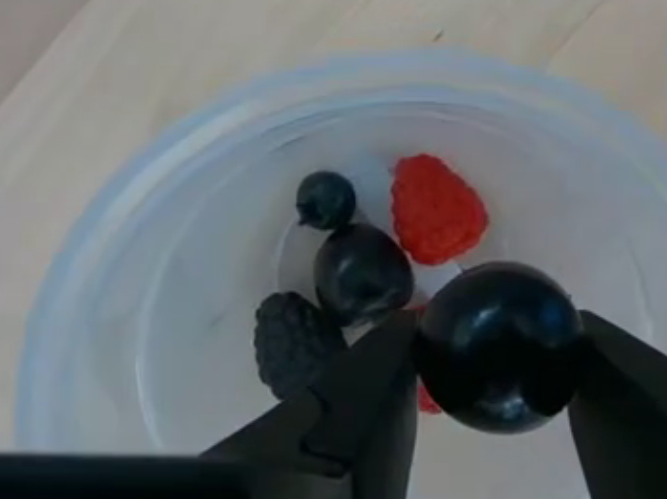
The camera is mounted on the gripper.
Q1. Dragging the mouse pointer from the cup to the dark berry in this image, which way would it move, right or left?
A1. right

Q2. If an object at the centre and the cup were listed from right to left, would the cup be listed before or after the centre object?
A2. after

